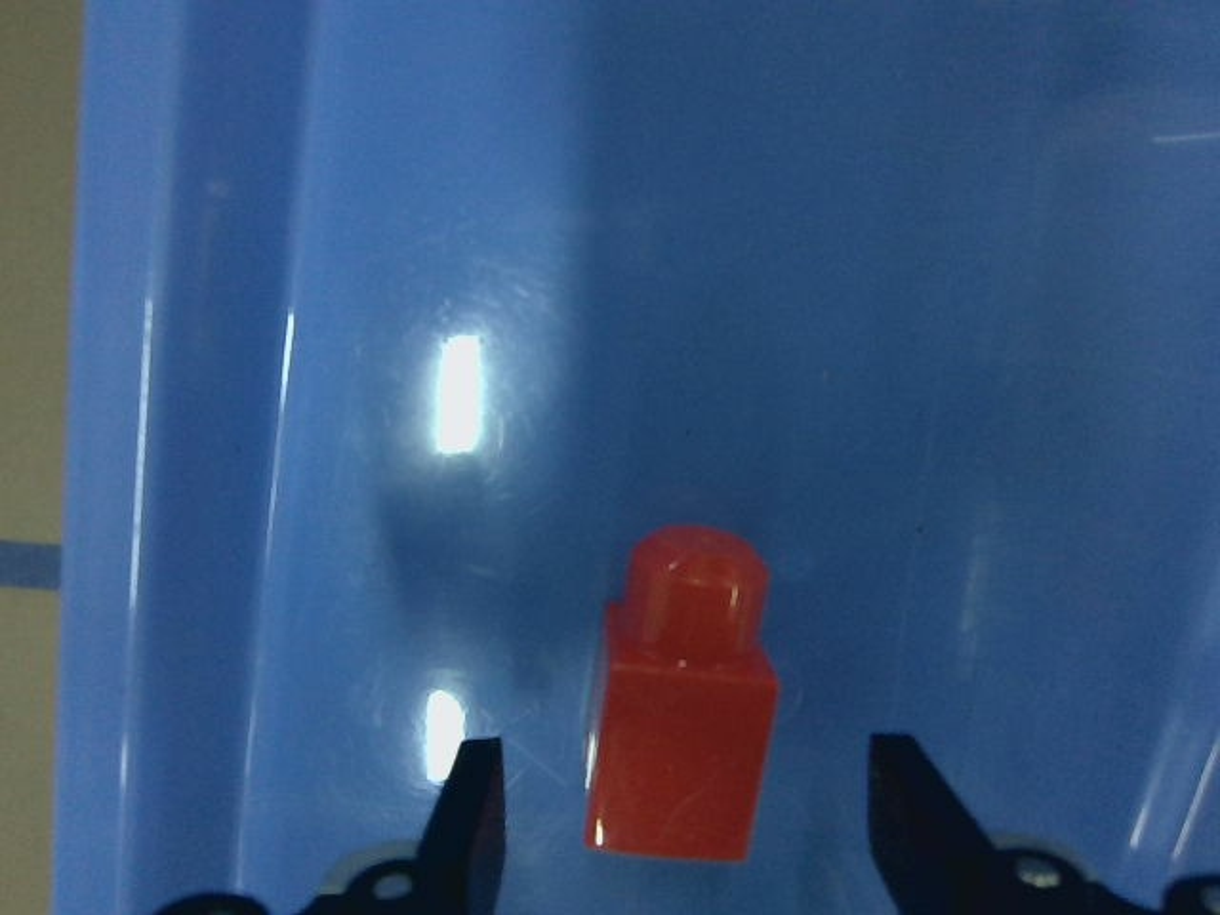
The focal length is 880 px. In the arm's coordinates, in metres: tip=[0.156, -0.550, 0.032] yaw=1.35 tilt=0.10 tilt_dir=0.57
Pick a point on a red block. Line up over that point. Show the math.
Red block: pixel (683, 734)
Going straight down, the gripper lands at: (678, 758)
Error right in the picture ≈ 0.001 m
Error up in the picture ≈ 0.004 m
Picture right, in the arm's axes = (cos(yaw), sin(yaw)) = (cos(1.35), sin(1.35)) = (0.219, 0.976)
Picture up, in the arm's axes = (-sin(yaw), cos(yaw)) = (-0.976, 0.219)
Move = error right × picture right + error up × picture up = 0.001 × (0.219, 0.976) + 0.004 × (-0.976, 0.219) = (-0.004, 0.002) m
New position = tip + move = (0.156, -0.550) + (-0.004, 0.002) = (0.152, -0.548) m
Distance to move = √((-0.004)² + 0.002²) = 0.004 m
Lined up already (within 0.02 m)? 0.004 < 0.02, so yes
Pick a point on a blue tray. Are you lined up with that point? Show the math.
Blue tray: pixel (860, 288)
Going straight down, the gripper lands at: (678, 758)
Error right in the picture ≈ 0.042 m
Error up in the picture ≈ 0.086 m
Picture right, in the arm's axes = (cos(yaw), sin(yaw)) = (cos(1.35), sin(1.35)) = (0.219, 0.976)
Picture up, in the arm's axes = (-sin(yaw), cos(yaw)) = (-0.976, 0.219)
Move = error right × picture right + error up × picture up = 0.042 × (0.219, 0.976) + 0.086 × (-0.976, 0.219) = (-0.075, 0.060) m
New position = tip + move = (0.156, -0.550) + (-0.075, 0.060) = (0.081, -0.490) m
Distance to move = √((-0.075)² + 0.060²) = 0.096 m
Lined up (within 0.02 m)? 0.096 ≥ 0.02, so no
